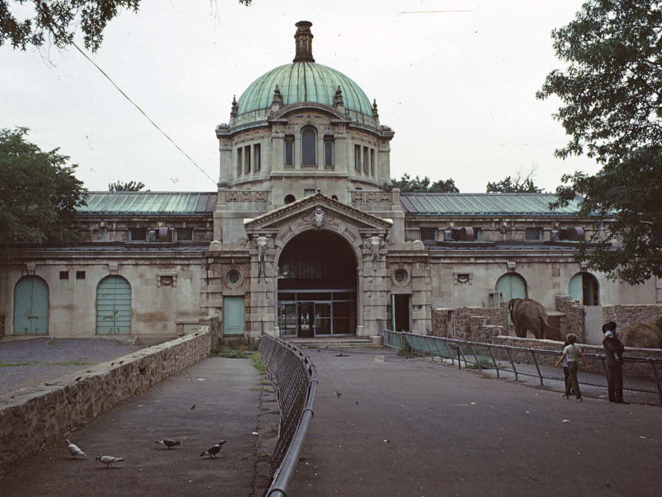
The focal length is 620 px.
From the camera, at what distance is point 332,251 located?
1750 inches

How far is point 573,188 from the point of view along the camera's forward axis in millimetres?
16834

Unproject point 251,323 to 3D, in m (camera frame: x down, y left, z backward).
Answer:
(4.45, 4.73, -37.09)

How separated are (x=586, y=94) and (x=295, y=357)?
9588 millimetres

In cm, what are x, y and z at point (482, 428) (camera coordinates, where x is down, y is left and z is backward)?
(323, -273, -1130)

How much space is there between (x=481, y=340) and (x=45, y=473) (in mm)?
26701

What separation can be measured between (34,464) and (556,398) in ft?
41.2

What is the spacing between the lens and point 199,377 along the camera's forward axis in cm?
1978

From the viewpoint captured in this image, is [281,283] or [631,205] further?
[281,283]

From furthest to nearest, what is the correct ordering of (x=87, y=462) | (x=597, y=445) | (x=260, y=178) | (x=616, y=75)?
(x=260, y=178) > (x=616, y=75) > (x=597, y=445) > (x=87, y=462)

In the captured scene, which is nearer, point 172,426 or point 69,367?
point 172,426

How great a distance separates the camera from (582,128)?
15435 millimetres

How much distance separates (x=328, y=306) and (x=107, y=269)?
1451 centimetres

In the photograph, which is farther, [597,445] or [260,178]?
[260,178]

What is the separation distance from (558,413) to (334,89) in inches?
1624

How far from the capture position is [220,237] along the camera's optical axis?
4331 cm

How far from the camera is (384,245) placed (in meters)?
38.6

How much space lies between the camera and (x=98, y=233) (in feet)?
152

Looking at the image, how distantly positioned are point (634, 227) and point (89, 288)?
32.0m

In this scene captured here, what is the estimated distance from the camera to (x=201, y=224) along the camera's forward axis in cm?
4758

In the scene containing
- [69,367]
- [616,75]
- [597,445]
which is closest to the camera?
[597,445]

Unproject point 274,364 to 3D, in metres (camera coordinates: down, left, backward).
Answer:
(3.46, 1.68, -18.53)

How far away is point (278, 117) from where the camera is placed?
1827 inches
